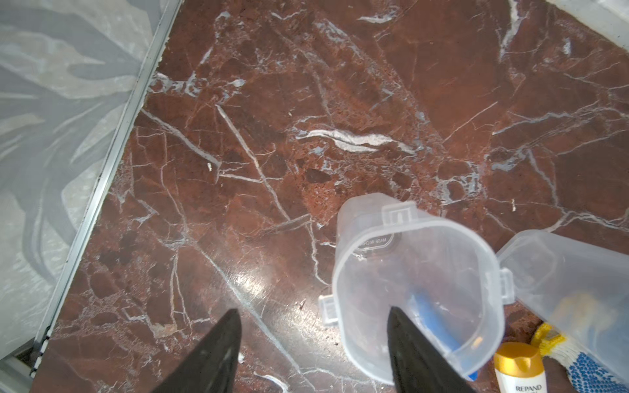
Query: What translation, sideways and vertical only, points the jaws at the lid @ (516, 358)? (Unit: m)
Result: Move 0.208 meters to the right and 0.152 meters down.
Query: What depth would a depth sensor at the camera report for the lid @ (516, 358)? (Unit: m)
Result: It's 0.224 meters away.
